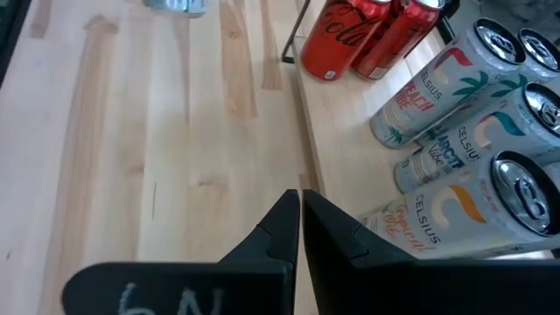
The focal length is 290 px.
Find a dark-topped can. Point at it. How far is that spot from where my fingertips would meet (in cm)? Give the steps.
Where the fingertips would meet: at (306, 203), depth ≈ 10.9 cm
Dark-topped can: at (483, 56), depth ≈ 23.8 cm
Forward = object depth - fingertip depth = 23.8 - 10.9 = 12.9 cm
Right of the fingertips ≈ 16.3 cm
Down from the fingertips ≈ -10.2 cm
Straight-line distance = √(forward² + right² + down²) = √(12.9² + 16.3² + (-10.2)²) = 23.2 cm
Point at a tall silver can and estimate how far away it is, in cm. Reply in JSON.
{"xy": [516, 125], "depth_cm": 21.9}
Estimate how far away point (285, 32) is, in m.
0.472
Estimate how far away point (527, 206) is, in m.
0.162
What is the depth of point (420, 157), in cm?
30.5
